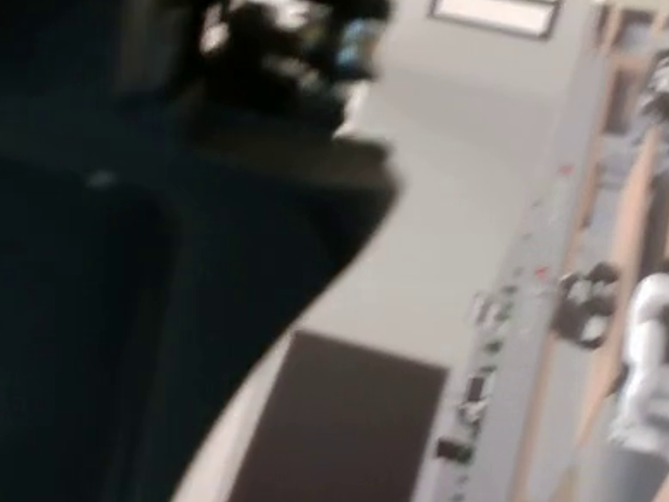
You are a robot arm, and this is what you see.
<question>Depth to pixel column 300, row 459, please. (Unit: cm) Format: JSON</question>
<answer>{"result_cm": 32.2}</answer>
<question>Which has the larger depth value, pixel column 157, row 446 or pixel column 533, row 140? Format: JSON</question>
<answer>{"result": "pixel column 533, row 140"}</answer>
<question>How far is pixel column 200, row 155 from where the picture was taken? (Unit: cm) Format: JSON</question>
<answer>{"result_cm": 8.6}</answer>
